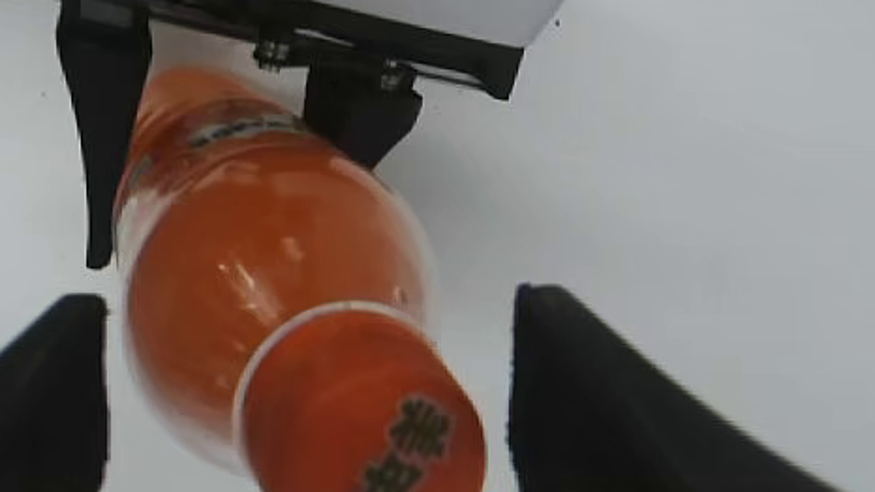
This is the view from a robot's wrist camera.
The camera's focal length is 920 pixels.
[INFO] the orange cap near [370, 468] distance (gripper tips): 15 millimeters.
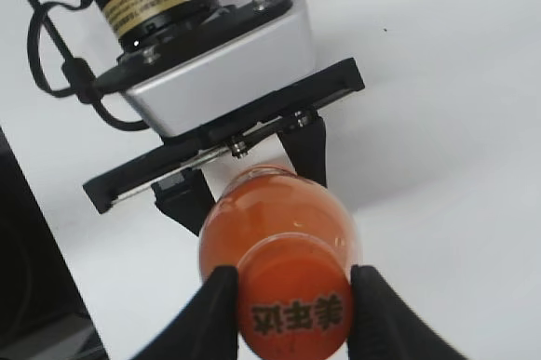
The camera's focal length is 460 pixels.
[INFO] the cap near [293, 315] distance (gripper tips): 10 millimeters.
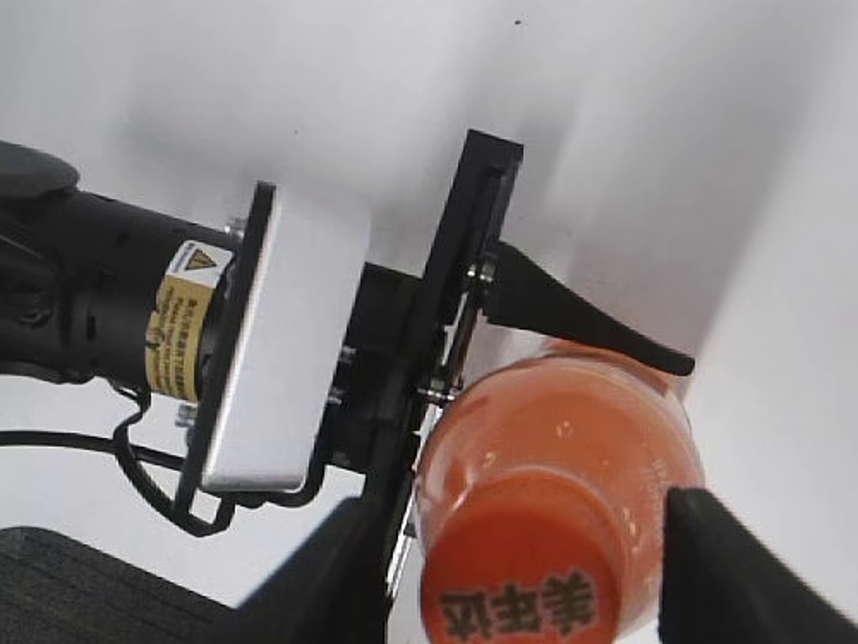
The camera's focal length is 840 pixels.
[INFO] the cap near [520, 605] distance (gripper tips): 7 millimeters.
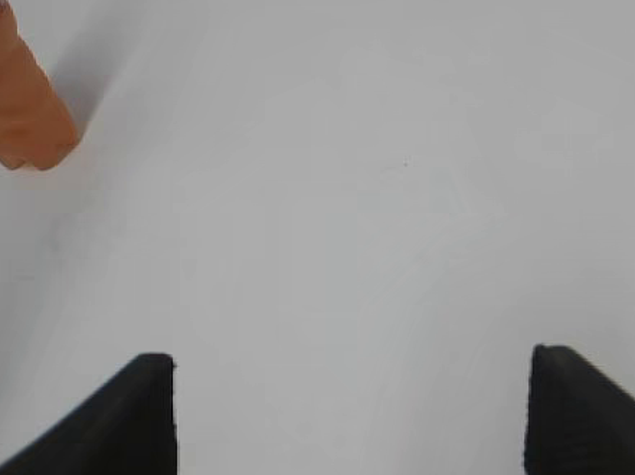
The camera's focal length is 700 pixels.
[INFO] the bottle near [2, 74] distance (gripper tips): 345 millimeters.
